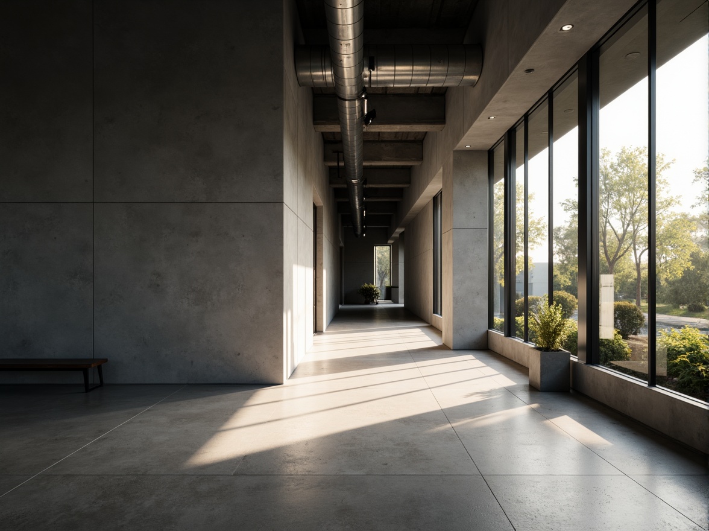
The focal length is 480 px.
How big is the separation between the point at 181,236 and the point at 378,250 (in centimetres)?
2618

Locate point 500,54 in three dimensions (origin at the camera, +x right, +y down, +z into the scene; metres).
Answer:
(1.82, -2.62, 5.90)

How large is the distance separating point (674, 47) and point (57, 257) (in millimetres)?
6817

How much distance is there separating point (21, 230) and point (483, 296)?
7.22 metres

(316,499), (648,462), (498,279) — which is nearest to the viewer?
(316,499)

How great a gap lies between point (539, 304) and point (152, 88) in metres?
5.82

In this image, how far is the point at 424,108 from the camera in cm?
931

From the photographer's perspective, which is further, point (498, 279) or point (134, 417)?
point (498, 279)

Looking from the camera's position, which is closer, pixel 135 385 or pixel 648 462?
pixel 648 462

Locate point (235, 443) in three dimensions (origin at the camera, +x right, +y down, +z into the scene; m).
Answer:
(-0.91, 1.37, 3.64)

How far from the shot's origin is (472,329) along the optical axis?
8.82 meters

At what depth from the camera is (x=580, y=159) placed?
17.5ft

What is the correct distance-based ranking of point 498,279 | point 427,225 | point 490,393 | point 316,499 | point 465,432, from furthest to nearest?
point 427,225, point 498,279, point 490,393, point 465,432, point 316,499

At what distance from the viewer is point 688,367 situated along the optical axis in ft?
12.1

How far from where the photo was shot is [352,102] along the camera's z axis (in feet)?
21.2

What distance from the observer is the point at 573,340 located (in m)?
5.70

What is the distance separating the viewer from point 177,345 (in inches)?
231

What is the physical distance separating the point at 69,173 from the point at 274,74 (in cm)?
280

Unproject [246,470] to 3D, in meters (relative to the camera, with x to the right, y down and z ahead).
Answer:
(-0.70, 1.34, 3.11)

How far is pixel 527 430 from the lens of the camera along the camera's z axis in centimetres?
395

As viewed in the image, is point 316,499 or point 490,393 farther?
point 490,393

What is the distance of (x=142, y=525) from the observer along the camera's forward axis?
7.87ft

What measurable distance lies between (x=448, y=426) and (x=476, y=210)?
18.2 feet
